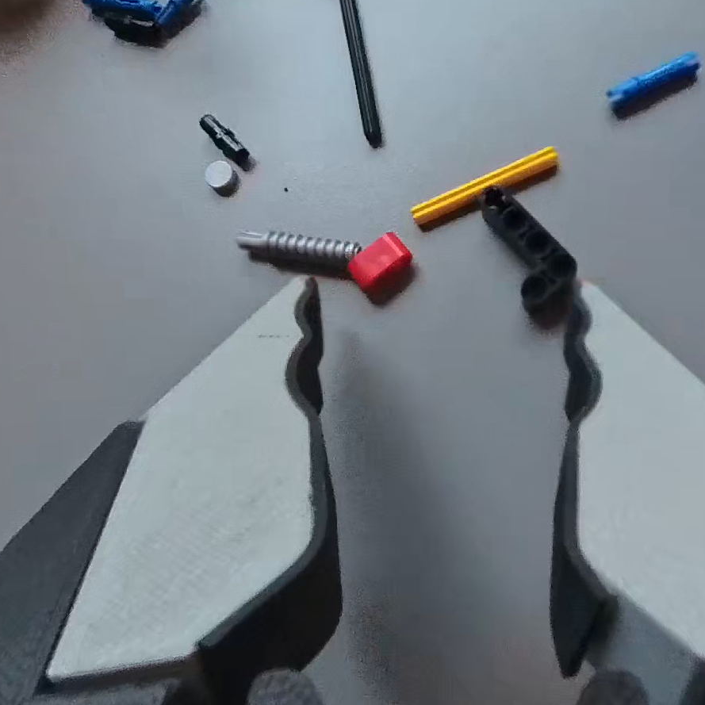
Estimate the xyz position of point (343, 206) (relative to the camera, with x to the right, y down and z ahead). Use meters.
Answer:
(0.000, -0.038, 0.171)

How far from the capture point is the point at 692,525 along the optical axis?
7.1 cm

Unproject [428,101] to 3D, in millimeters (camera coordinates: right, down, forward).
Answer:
(22, -68, 170)

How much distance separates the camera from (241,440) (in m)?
0.092

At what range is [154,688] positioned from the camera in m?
0.064

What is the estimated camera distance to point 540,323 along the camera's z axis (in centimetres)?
15.0

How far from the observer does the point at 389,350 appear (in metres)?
0.159

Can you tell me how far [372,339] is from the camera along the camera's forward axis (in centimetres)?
16.1

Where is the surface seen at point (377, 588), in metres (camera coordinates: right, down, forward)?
(0.008, 0.055, 0.149)

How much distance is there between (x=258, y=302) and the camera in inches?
6.78

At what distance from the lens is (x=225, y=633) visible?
0.220 ft

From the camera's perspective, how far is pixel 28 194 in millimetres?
198
